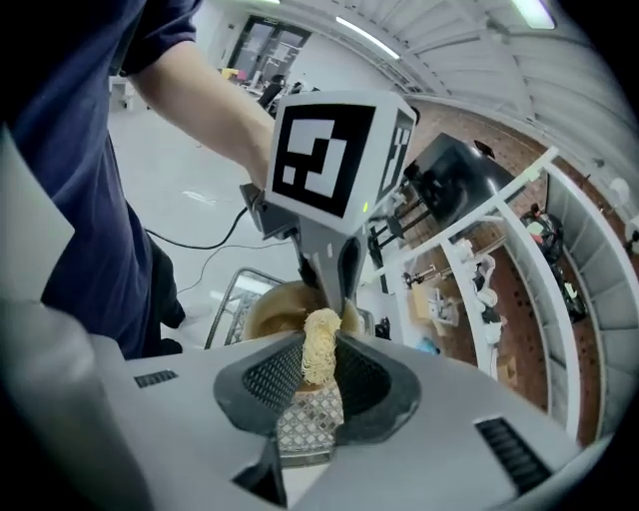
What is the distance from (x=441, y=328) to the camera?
2.227 ft

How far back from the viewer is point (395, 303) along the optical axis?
1.459 metres

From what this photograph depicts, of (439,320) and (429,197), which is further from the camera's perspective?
(429,197)

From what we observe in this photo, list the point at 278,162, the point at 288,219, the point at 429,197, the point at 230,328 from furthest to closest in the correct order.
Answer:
the point at 429,197 > the point at 230,328 > the point at 288,219 > the point at 278,162

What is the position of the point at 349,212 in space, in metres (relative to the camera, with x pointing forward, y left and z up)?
(0.076, -0.015, 0.022)

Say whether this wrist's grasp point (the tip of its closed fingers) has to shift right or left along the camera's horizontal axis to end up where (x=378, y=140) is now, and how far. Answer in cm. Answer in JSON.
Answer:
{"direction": "right", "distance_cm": 3.4}

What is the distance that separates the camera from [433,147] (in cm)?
115.4

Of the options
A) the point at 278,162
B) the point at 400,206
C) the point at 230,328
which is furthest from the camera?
the point at 400,206

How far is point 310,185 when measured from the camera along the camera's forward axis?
0.082m

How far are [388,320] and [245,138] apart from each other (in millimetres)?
1442

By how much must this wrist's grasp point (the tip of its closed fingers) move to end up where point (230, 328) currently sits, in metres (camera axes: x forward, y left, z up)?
(0.268, 0.254, -0.164)

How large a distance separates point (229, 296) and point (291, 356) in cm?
42.2

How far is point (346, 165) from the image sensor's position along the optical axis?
0.068m

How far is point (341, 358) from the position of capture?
7.0 centimetres

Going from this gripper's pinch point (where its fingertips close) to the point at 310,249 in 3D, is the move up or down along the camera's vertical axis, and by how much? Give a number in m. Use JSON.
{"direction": "up", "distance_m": 0.057}

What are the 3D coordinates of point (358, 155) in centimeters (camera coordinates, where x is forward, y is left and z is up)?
(6.3, -1.8, 4.7)

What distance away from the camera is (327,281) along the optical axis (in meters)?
0.131

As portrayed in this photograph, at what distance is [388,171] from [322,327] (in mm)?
97

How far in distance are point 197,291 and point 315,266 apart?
1012mm

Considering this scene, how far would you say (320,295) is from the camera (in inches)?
5.59

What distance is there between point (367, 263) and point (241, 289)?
1014mm

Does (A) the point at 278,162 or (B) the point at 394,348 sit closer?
(B) the point at 394,348

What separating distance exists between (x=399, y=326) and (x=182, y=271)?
5.958 ft

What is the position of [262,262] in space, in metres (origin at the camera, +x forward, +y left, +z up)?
(1.089, 0.436, -0.067)

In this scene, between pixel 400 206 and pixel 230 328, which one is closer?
pixel 230 328

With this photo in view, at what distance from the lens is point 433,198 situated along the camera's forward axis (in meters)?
1.114

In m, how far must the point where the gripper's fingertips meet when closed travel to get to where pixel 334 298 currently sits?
0.042
